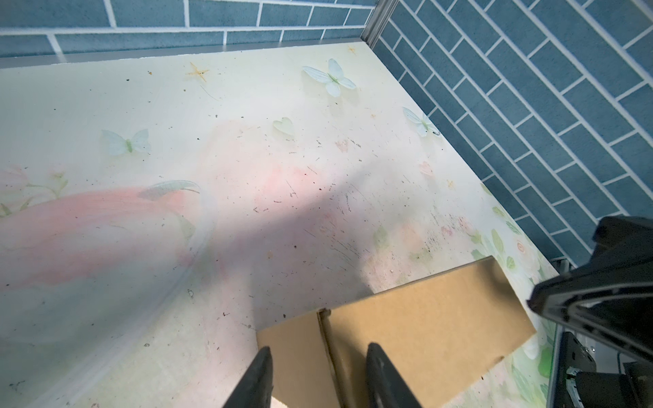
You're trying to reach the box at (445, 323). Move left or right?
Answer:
Right for the box at (445, 323).
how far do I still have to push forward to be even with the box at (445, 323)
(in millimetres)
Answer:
Looks like 25 millimetres.
